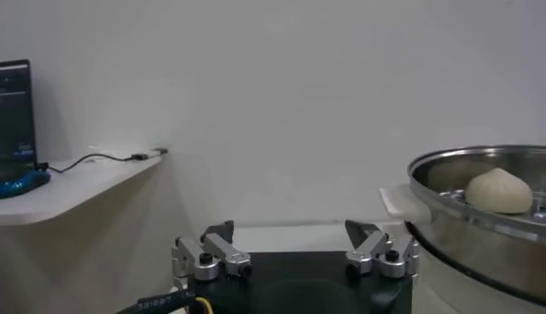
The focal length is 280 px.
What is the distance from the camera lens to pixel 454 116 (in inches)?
24.04

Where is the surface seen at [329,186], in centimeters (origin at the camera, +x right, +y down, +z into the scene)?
(13.1, 6.5, 68.0)

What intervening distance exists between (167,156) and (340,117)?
0.437 m

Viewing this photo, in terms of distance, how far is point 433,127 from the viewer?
2.036 feet

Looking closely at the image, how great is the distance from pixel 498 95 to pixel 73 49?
0.981 metres

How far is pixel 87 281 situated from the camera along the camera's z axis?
823 millimetres

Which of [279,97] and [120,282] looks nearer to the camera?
[279,97]

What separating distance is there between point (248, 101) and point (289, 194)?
9.74 inches

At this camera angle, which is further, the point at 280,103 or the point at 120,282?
the point at 120,282

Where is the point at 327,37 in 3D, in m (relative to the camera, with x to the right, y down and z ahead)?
(0.111, -0.262, 0.603)

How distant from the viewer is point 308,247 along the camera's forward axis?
23.90 inches

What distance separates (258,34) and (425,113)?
40.9cm

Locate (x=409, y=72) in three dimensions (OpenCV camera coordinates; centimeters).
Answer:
(28.9, -18.8, 59.9)

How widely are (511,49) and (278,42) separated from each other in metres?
0.480

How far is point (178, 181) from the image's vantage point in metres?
0.720

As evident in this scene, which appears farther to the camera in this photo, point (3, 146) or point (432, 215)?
point (3, 146)

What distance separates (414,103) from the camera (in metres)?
0.613

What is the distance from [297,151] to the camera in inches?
26.32

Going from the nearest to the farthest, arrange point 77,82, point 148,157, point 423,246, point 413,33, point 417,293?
point 423,246
point 417,293
point 413,33
point 148,157
point 77,82

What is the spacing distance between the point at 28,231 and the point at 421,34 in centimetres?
114.6

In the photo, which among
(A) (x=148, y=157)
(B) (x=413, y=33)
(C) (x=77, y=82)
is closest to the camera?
(B) (x=413, y=33)

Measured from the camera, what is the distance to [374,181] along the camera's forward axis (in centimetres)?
66.5

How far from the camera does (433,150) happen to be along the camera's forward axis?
63.3 centimetres
